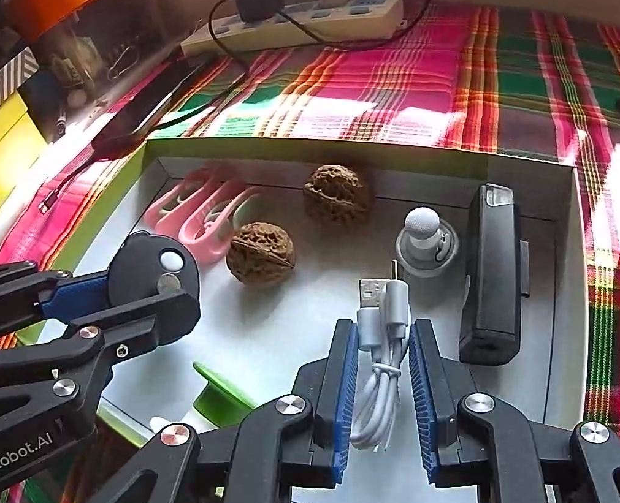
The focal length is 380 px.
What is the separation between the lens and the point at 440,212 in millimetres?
167

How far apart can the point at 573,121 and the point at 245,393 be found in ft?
0.78

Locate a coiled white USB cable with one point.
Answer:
(382, 353)

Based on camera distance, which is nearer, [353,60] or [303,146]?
[303,146]

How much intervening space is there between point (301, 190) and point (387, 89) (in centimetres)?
11.3

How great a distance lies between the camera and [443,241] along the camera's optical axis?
0.459 feet

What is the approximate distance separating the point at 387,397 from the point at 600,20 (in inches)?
17.46

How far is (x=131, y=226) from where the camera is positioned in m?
0.22

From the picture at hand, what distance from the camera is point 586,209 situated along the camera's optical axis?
0.15 m

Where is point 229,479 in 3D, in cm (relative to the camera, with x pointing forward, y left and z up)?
(6.0, 1.7, -4.2)

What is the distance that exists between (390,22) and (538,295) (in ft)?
0.93

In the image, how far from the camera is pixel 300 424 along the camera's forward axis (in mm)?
77

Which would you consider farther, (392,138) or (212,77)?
(212,77)

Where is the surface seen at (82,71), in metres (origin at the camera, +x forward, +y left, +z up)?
(0.422, 0.337, 0.243)

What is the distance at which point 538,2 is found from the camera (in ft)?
0.96

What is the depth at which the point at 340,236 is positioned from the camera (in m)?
0.17

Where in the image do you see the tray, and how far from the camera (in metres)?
(563,292), 0.116 metres

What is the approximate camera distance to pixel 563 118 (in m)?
0.19

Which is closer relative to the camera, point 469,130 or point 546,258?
point 546,258
